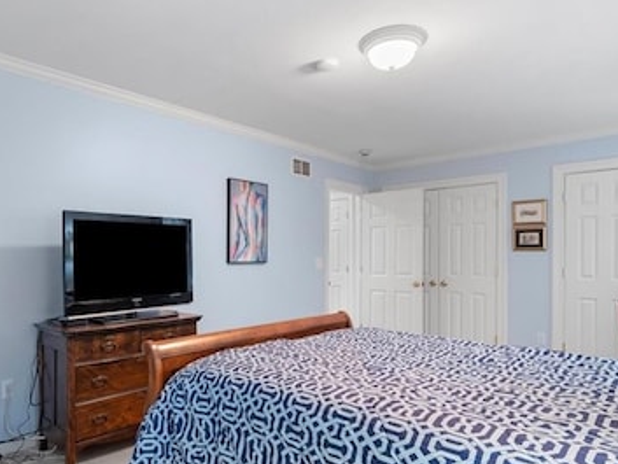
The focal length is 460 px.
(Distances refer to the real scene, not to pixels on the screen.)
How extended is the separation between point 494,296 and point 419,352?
3188 mm

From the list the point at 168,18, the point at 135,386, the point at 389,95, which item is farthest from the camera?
the point at 389,95

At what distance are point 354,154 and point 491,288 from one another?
2.00 meters

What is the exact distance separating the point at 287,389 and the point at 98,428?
1.54 metres

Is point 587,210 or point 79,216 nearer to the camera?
point 79,216

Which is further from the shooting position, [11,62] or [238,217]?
[238,217]

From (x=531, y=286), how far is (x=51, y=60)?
182 inches

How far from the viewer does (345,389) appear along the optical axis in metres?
1.55

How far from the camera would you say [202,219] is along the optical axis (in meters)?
3.70

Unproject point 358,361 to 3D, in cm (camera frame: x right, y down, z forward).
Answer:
(19, 55, 198)

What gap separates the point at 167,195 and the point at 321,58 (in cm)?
151

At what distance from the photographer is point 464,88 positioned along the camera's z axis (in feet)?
11.2

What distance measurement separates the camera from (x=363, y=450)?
4.25 ft

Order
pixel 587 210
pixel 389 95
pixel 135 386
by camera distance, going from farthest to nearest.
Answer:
1. pixel 587 210
2. pixel 389 95
3. pixel 135 386

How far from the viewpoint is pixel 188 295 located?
3132 mm

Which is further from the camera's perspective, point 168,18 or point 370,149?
point 370,149

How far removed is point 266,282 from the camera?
428 centimetres

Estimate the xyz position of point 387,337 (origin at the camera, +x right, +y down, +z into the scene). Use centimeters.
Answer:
(41, 58, 258)

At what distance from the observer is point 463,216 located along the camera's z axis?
5323 mm

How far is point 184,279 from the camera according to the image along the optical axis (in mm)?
3141

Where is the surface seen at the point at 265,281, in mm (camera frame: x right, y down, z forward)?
(-435, 467, 4270)

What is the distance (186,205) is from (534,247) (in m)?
3.43

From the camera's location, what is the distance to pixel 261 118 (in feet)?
12.7
